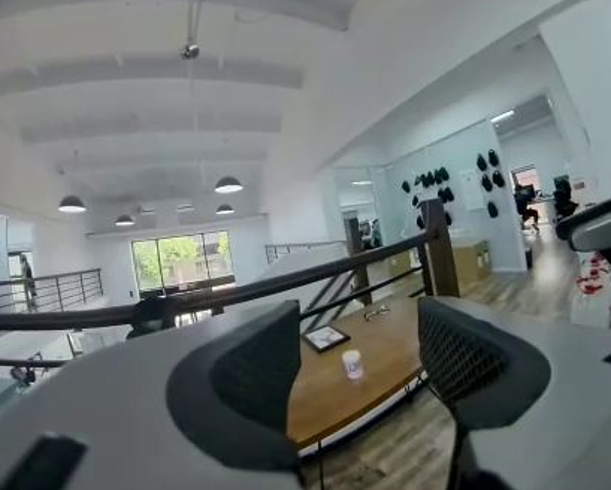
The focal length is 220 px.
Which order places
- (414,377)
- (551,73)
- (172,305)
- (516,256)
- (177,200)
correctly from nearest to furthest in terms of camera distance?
(414,377) → (172,305) → (551,73) → (516,256) → (177,200)

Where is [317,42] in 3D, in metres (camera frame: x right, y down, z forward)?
(0.023, -2.714, 2.318)

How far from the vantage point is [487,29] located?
678mm

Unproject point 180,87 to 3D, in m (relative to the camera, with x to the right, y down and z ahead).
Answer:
(-2.148, -2.342, 2.953)

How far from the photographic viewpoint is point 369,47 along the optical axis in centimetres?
167.4

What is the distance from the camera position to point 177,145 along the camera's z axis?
4.516m

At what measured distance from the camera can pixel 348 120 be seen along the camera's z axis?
229.3 centimetres

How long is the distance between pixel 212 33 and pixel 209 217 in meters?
4.666

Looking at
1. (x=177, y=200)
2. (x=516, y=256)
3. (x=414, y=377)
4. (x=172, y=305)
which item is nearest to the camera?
(x=414, y=377)

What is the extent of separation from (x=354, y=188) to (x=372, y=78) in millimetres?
3032

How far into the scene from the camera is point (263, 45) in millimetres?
2363

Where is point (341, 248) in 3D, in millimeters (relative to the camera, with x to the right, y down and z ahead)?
(475, 58, 3052)

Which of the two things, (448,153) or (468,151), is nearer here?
(468,151)

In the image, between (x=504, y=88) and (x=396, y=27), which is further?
(x=504, y=88)

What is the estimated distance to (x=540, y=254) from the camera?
8.502ft

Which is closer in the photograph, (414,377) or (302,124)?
(414,377)

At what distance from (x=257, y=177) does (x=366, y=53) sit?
16.551 ft

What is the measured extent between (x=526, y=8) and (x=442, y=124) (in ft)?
9.251

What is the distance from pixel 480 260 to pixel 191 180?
6741 mm

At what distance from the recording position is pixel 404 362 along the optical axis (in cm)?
68.9

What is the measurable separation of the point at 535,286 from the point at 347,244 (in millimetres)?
2472

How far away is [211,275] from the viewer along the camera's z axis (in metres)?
6.446

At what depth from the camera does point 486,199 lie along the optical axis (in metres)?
2.652
